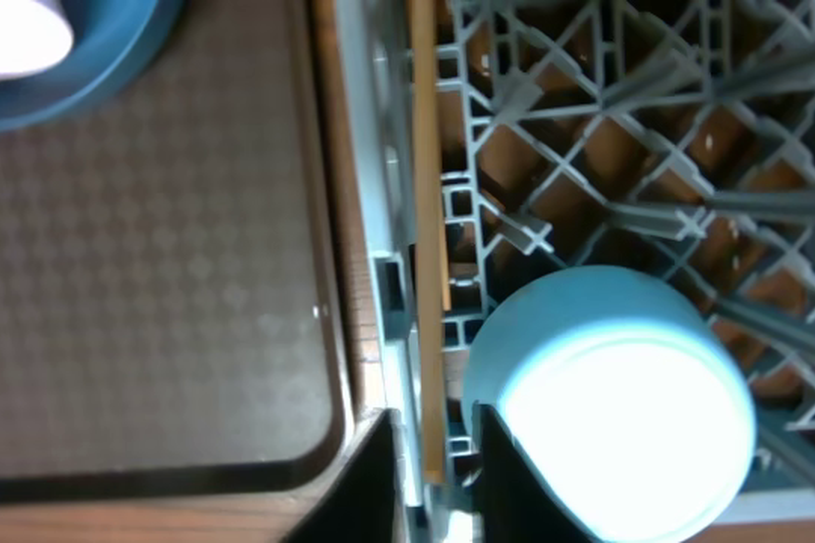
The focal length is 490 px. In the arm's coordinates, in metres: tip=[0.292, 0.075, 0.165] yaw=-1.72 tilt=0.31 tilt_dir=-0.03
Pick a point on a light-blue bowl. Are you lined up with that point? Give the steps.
Light-blue bowl: at (615, 408)
Going straight down, the gripper lands at: (441, 299)
Offset right in the picture ~ 0.064 m
Offset up in the picture ~ -0.023 m
Picture right, in the arm's axes = (cos(yaw), sin(yaw)) = (cos(-1.72), sin(-1.72)) = (-0.149, -0.989)
Picture up, in the arm's axes = (-sin(yaw), cos(yaw)) = (0.989, -0.149)
Move = offset right * picture right + offset up * picture up = 0.064 * (-0.149, -0.989) + (-0.023) * (0.989, -0.149) = (-0.032, -0.060) m
Target = tip + move = (0.292, 0.075) + (-0.032, -0.060) = (0.260, 0.015) m
Distance to move = sqrt((-0.032)**2 + (-0.060)**2) = 0.068 m
Lined up (within 0.02 m)? 0.068 >= 0.02, so no
